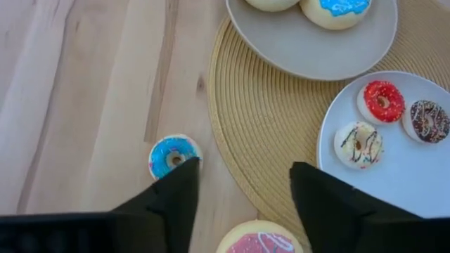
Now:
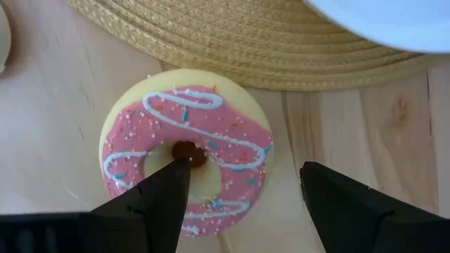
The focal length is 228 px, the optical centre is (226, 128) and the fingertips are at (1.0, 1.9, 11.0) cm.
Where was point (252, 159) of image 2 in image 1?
out of view
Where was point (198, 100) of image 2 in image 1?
[283, 244]
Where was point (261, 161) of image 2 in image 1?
out of view
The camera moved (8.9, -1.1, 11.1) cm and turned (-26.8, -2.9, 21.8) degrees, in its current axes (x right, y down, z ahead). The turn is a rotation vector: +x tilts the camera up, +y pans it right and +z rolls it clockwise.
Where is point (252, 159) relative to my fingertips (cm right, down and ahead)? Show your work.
Same point in image 1: out of view, so can't triangulate
Depth ≈ 10.0 cm
Right of the camera = (x − centre x) × depth ÷ focal length = (252 − 226) × 10.0 ÷ 228 = 1.1 cm
Down from the camera = (y − centre y) × depth ÷ focal length = (159 − 128) × 10.0 ÷ 228 = 1.4 cm
Offset = (right, down, depth) − fingertips = (1.1, 1.4, 10.0) − (1.0, 1.9, 11.0) = (0.1, -0.5, -1.0) cm
Is that point where the fingertips would close? yes
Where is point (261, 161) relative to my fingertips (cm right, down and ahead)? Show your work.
Same point in image 1: out of view, so can't triangulate
Depth ≈ 10.1 cm
Right of the camera = (x − centre x) × depth ÷ focal length = (261 − 226) × 10.1 ÷ 228 = 1.6 cm
Down from the camera = (y − centre y) × depth ÷ focal length = (161 − 128) × 10.1 ÷ 228 = 1.5 cm
Offset = (right, down, depth) − fingertips = (1.6, 1.5, 10.1) − (1.0, 1.9, 11.0) = (0.6, -0.4, -0.9) cm
Is that point where the fingertips would close? yes
